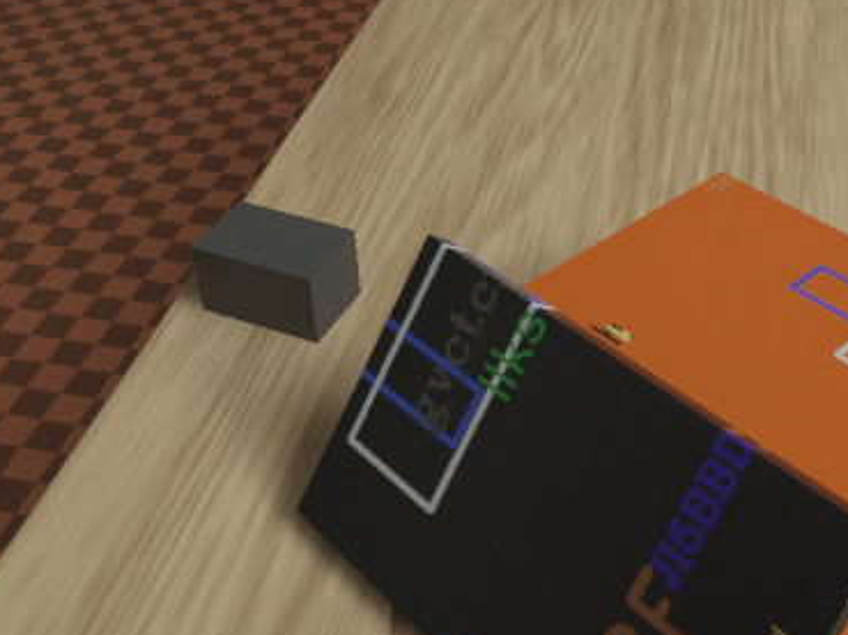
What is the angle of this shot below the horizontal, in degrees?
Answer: 39°
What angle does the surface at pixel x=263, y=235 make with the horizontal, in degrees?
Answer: 0°
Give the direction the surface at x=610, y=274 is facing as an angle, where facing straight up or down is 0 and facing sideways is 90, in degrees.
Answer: 0°
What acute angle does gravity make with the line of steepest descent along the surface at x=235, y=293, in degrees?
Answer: 0°
